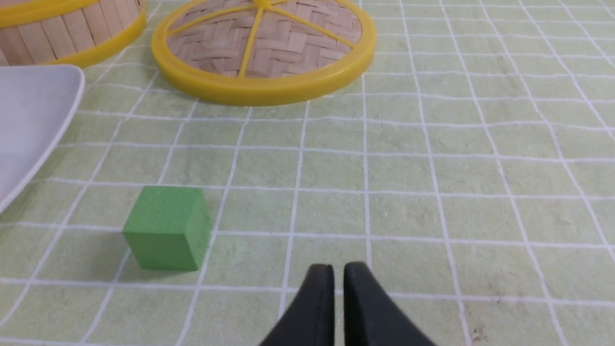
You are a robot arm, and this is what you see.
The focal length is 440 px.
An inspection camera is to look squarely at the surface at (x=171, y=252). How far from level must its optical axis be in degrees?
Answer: 1°
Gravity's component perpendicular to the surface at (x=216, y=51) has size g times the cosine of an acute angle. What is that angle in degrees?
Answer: 15°
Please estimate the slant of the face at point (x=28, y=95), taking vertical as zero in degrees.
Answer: 69°
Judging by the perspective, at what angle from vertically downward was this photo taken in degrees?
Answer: 47°
